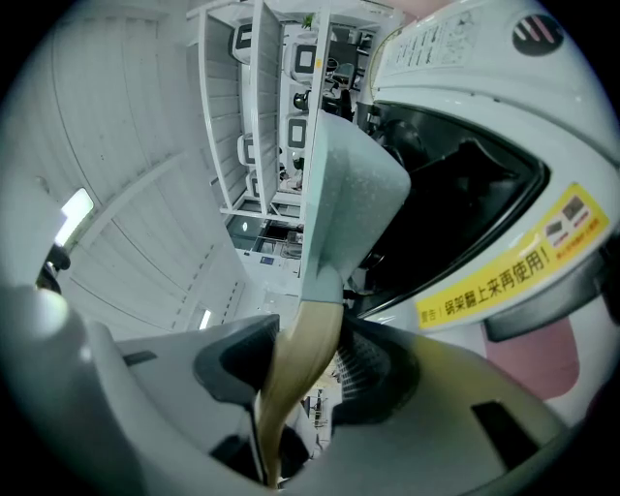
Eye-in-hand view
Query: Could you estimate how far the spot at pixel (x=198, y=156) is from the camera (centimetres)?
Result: It's 168.6 centimetres away.
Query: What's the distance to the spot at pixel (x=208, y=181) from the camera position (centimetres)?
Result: 203.6 centimetres or so.
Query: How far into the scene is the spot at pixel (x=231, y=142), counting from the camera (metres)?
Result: It's about 1.256 metres away.
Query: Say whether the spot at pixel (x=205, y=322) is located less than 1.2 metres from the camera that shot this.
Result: Nope.
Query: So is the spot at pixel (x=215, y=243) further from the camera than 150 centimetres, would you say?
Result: Yep.
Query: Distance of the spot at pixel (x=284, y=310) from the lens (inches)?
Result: Roughly 158.2 inches.
